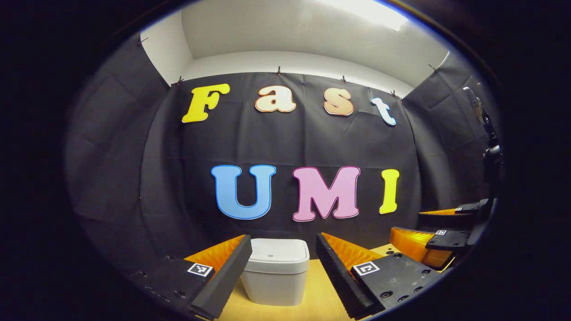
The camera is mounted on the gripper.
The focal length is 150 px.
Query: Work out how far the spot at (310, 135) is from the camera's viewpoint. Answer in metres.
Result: 0.746 metres
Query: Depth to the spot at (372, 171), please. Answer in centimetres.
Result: 70.3 centimetres
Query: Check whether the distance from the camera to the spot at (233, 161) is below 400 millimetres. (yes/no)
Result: No
